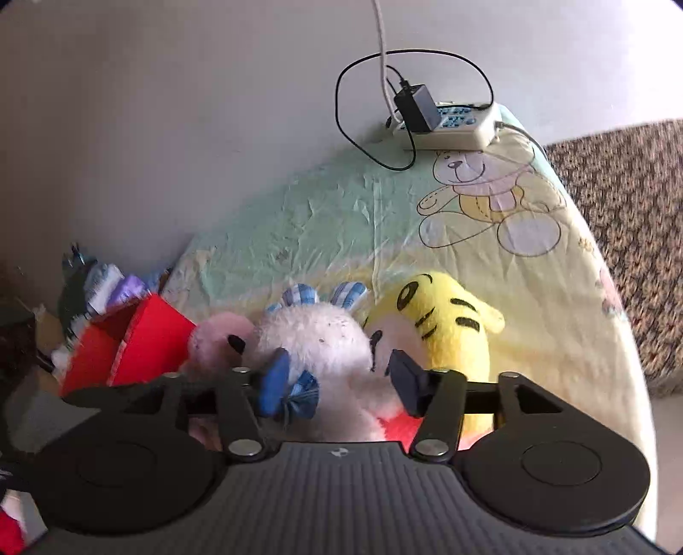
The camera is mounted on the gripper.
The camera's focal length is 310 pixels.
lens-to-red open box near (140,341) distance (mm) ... 294
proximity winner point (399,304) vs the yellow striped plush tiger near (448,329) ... yellow striped plush tiger near (448,329)
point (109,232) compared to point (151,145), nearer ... point (151,145)
